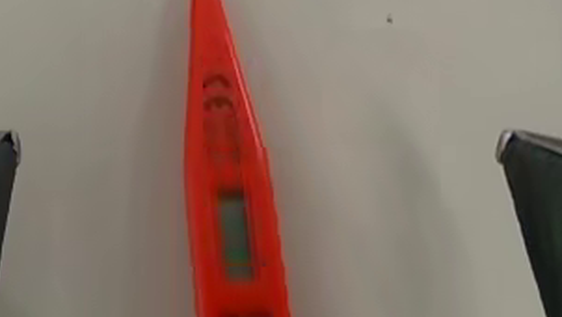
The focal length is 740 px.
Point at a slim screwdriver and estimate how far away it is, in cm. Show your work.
Pixel: (235, 260)
Edges: (188, 214), (275, 206)
Size in the image = sqrt((275 - 188)^2 + (214 - 206)^2) = 87 px
Actual size ≈ 1.5 cm
Distance = focal length * actual size / size in the image = 740 * 1.5 / 87 = 12.8 cm
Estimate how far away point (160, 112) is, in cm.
13.8
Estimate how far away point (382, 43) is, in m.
0.146
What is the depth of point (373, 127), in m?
0.139
